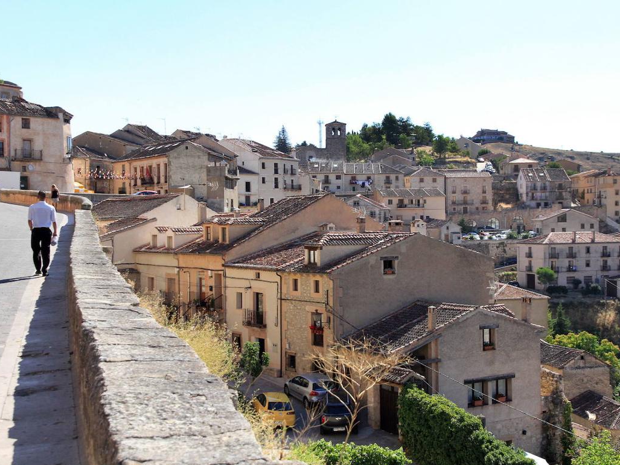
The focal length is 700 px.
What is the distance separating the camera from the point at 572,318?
224ft

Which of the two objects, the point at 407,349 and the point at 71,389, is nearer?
the point at 71,389

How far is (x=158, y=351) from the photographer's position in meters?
5.29

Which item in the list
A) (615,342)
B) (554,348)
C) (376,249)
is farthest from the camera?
(615,342)

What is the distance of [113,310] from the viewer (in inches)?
276

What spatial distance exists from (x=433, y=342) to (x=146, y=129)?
183 feet

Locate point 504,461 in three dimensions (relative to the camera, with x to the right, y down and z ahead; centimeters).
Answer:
(483, 568, 1716)

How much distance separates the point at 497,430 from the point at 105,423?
20458 millimetres

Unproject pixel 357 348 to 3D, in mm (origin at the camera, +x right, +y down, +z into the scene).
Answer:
(1487, 3620, 21622)

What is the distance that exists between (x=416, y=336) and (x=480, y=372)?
2595mm

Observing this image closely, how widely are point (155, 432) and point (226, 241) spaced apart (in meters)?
27.2

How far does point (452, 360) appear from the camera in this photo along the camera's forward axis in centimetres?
2129

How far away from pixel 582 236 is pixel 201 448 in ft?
257

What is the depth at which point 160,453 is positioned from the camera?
331 centimetres

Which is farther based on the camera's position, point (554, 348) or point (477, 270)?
point (554, 348)

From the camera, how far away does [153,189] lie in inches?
1988

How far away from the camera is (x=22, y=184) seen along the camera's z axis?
158 ft

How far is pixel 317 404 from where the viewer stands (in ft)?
68.4

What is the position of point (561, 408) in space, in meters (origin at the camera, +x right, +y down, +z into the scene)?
(8.87, 6.22, 24.33)

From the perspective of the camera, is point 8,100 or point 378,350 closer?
point 378,350

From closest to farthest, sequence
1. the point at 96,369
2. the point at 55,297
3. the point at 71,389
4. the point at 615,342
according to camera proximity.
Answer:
1. the point at 96,369
2. the point at 71,389
3. the point at 55,297
4. the point at 615,342

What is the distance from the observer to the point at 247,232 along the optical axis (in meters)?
31.1

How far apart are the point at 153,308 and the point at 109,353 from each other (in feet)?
28.3
